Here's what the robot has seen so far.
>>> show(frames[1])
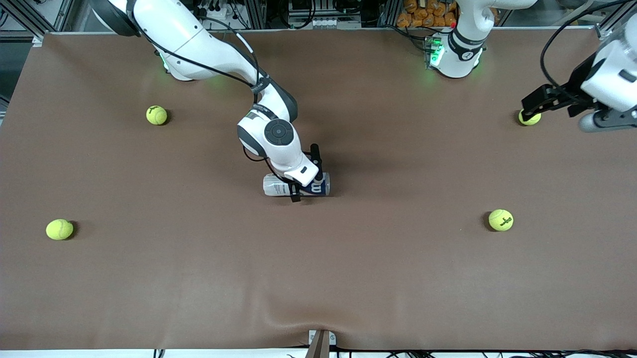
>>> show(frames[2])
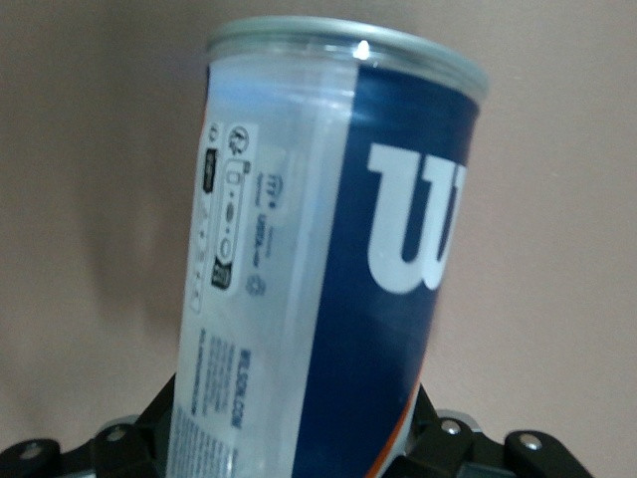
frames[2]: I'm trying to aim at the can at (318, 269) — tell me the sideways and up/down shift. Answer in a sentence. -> Move 1.0 cm right and 6.3 cm up to align with the can at (318, 269).
